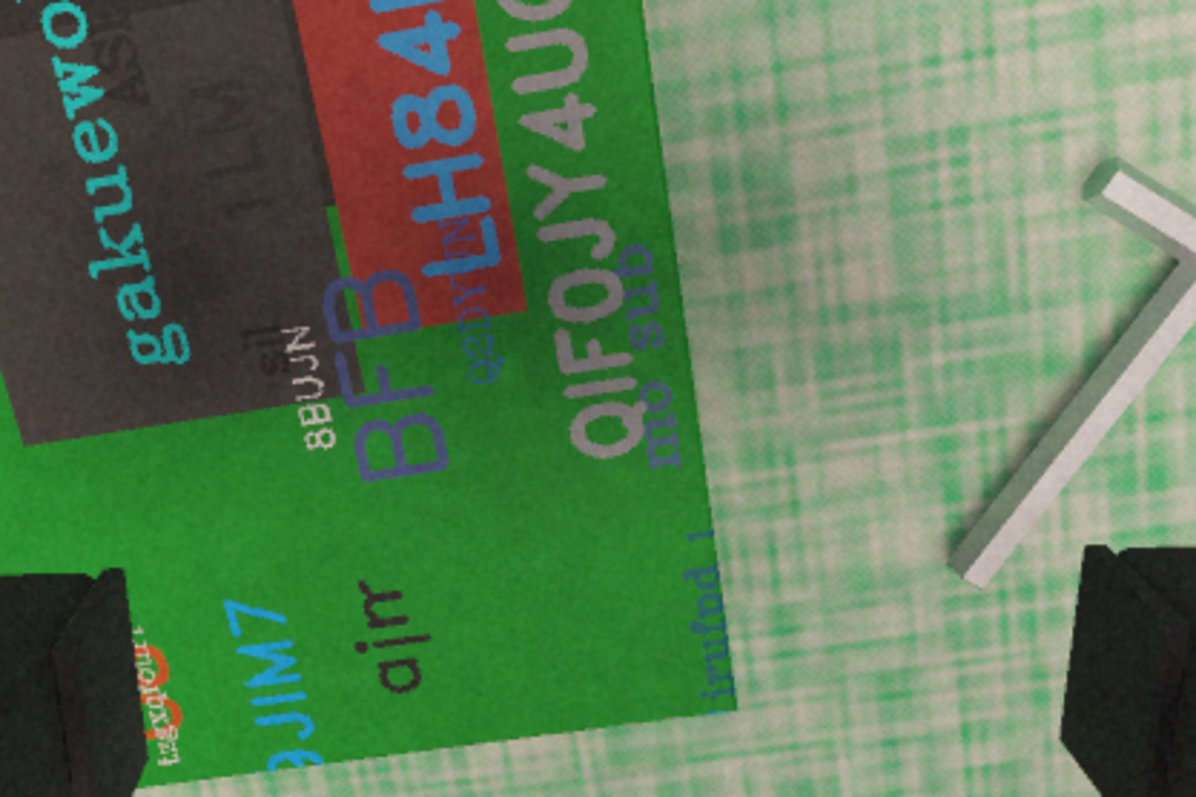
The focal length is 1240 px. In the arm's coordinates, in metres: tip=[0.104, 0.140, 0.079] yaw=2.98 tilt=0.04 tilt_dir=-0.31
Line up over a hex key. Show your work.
Hex key: at (1125, 365)
Spot straight below the gripper: (574, 385)
Gap right in the picture: about 0.100 m
Gap up in the picture: about -0.004 m
Picture right, in the arm's axes = (cos(yaw), sin(yaw)) = (cos(2.98), sin(2.98)) = (-0.987, 0.161)
Picture up, in the arm's axes = (-sin(yaw), cos(yaw)) = (-0.161, -0.987)
Move = gap right * picture right + gap up * picture up = 0.100 * (-0.987, 0.161) + (-0.004) * (-0.161, -0.987) = (-0.098, 0.020) m
New position = tip + move = (0.104, 0.140) + (-0.098, 0.020) = (0.006, 0.160) m
Length of the move = sqrt((-0.098)^2 + 0.020^2) = 0.100 m
Lined up before moving (within 0.02 m)? 0.100 >= 0.02, so no
